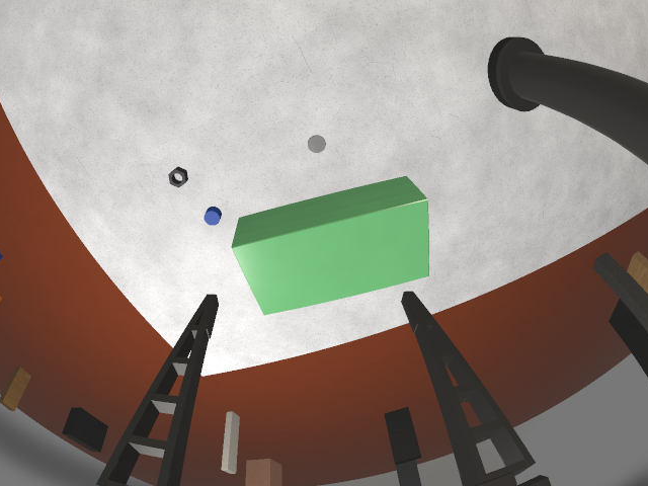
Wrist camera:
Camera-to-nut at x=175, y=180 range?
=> 30.9cm
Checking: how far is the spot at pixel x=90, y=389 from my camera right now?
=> 168.1cm
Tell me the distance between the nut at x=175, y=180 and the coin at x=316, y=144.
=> 16.0cm
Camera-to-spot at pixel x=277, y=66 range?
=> 26.3cm
